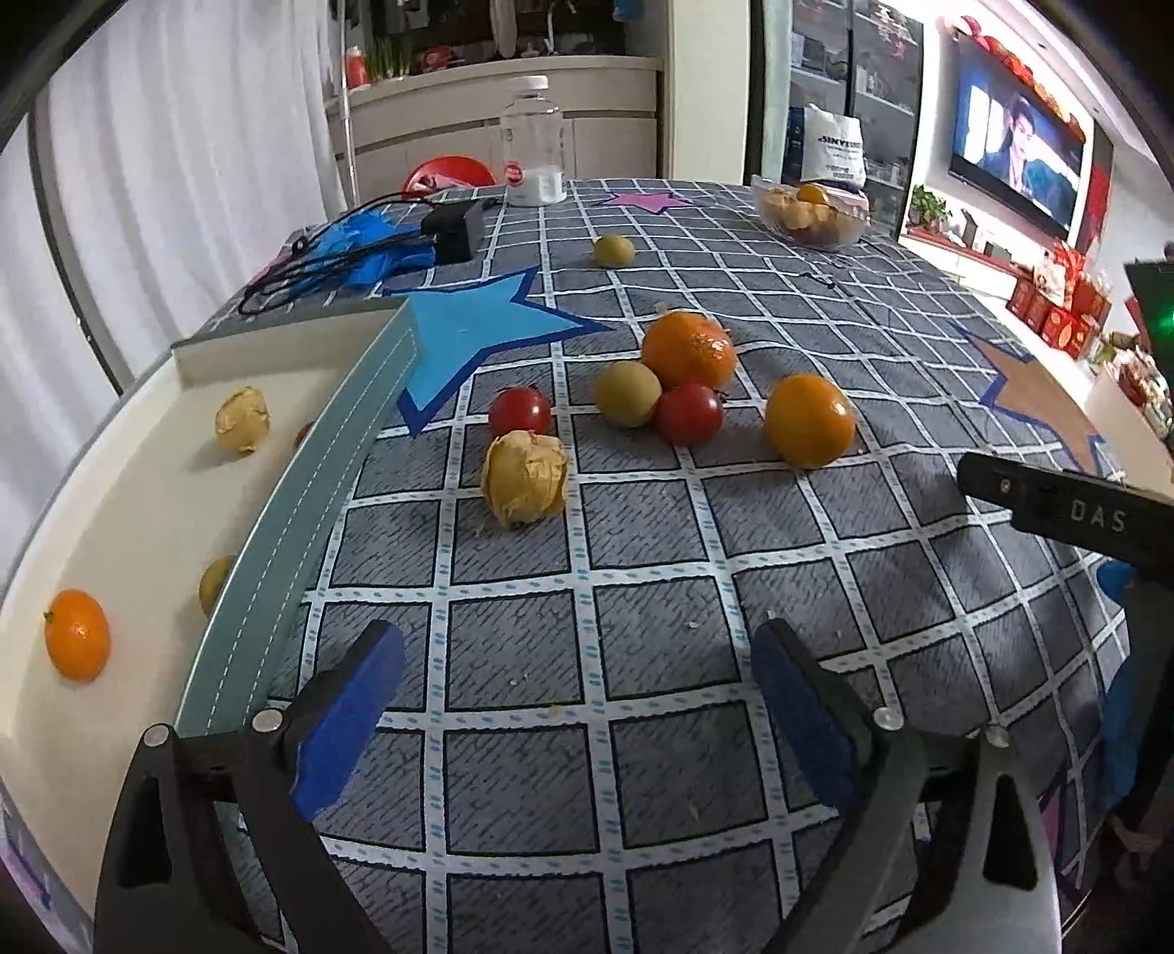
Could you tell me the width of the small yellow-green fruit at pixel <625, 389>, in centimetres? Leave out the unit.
2.4
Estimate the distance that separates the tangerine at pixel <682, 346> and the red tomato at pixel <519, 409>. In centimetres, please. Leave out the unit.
6.7
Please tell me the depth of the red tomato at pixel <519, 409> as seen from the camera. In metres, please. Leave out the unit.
0.154
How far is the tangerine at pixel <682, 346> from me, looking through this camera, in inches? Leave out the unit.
6.4
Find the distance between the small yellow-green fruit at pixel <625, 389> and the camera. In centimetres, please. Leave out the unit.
15.8
